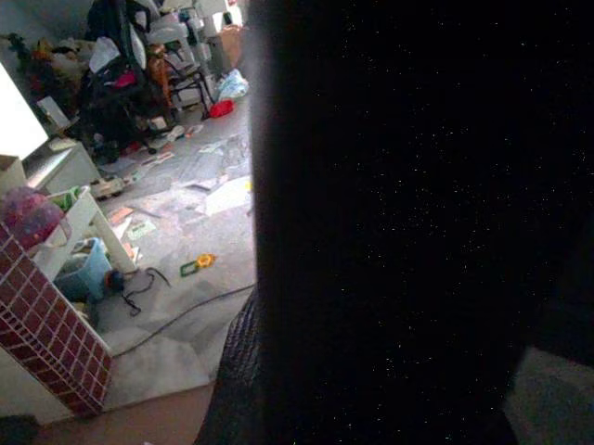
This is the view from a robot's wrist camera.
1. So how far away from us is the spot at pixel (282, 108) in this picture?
Approximately 65 mm.
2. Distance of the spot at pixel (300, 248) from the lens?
Approximately 67 mm.
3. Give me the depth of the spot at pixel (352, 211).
Approximately 65 mm.
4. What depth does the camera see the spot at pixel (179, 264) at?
Approximately 1479 mm.
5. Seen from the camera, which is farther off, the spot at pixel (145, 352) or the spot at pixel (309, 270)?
The spot at pixel (145, 352).
